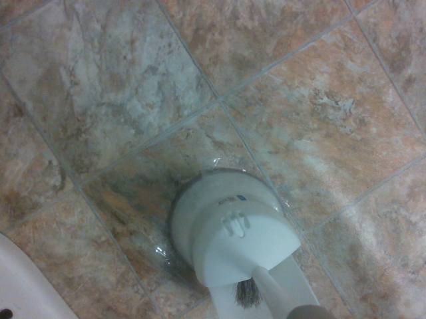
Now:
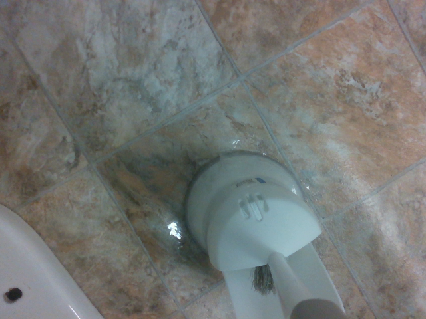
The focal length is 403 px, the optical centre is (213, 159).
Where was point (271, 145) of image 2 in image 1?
[250, 162]
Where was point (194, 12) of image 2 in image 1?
[172, 39]
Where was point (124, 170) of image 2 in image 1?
[109, 191]
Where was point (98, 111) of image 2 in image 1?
[83, 135]
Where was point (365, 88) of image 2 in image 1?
[338, 105]
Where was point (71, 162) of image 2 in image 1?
[57, 185]
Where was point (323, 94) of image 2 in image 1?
[298, 112]
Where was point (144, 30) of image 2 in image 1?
[124, 57]
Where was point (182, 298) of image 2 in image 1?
[169, 313]
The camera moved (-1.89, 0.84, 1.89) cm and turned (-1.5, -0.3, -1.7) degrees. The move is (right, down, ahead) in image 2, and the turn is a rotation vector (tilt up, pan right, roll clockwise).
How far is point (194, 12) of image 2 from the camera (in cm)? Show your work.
Same point in image 1: (172, 39)
Lens distortion: small
Corrected for the turn = (172, 39) rotated by (1.5, 0.3, 1.7) degrees = (178, 26)
Disparity in x = 178 - 194 = -16 px
Pixels from centre = 178 - 213 = -35 px
Depth = (focal length · move right - pixels from centre · move ahead) / disparity = (403 · (-1.89) - (-35) · 1.89) / (-16) = (-761.67 - (-66.15)) / (-16) = -695.52 / (-16) = 43.5 cm
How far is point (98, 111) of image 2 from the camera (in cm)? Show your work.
Same point in image 1: (83, 135)
Lens distortion: small
Corrected for the turn = (83, 135) rotated by (1.5, 0.3, 1.7) degrees = (86, 121)
Disparity in x = 86 - 98 = -12 px
Pixels from centre = 86 - 213 = -127 px
Depth = (focal length · move right - pixels from centre · move ahead) / disparity = (403 · (-1.89) - (-127) · 1.89) / (-12) = (-761.67 - (-240.03)) / (-12) = -521.64 / (-12) = 43.5 cm
